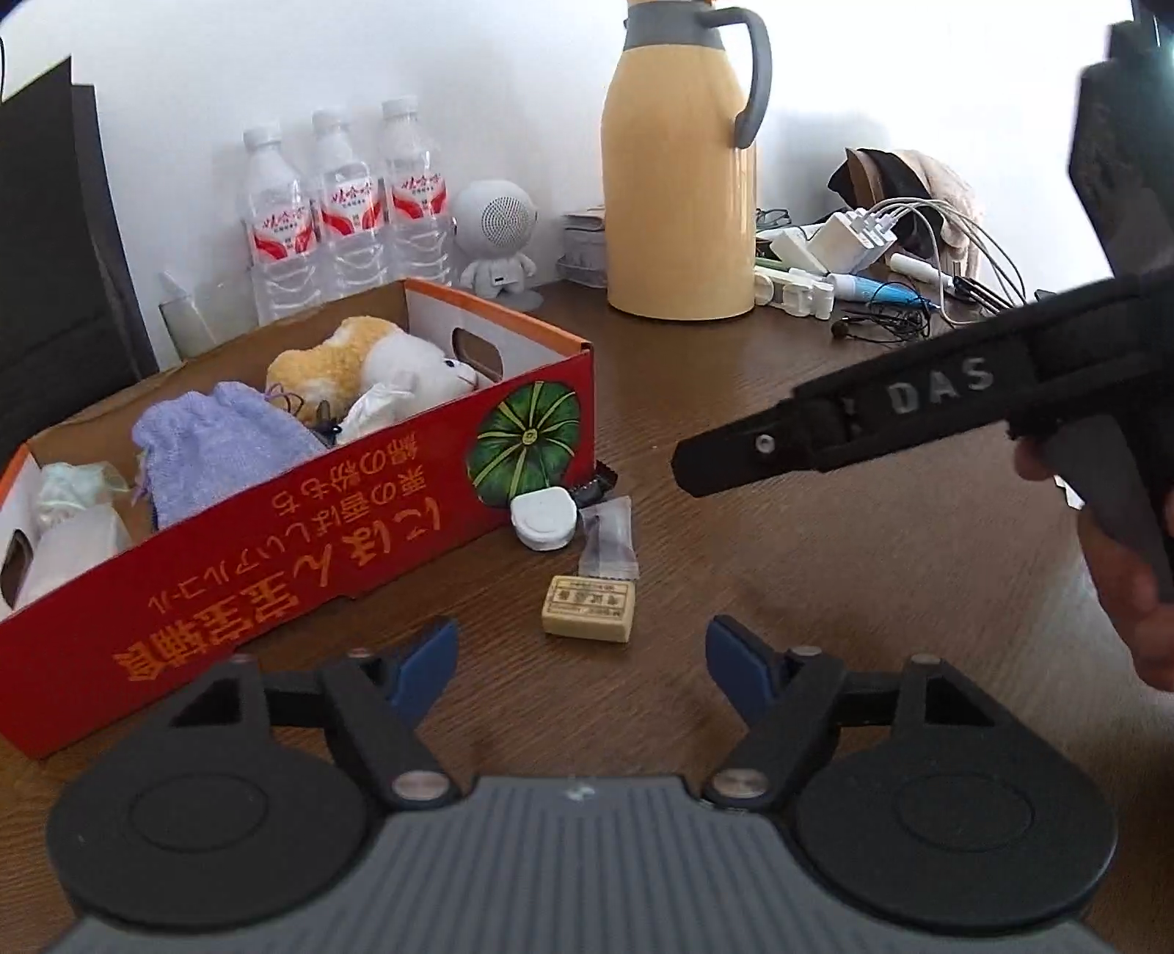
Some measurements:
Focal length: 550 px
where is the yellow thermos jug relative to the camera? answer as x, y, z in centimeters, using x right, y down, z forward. (7.8, -26.1, 38.8)
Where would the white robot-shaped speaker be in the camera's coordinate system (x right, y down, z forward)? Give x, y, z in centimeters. (-7.7, -24.4, 46.2)
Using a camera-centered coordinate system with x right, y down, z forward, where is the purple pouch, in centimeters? (-17.9, -2.1, 22.9)
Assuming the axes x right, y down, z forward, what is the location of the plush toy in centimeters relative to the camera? (-11.9, -7.4, 30.6)
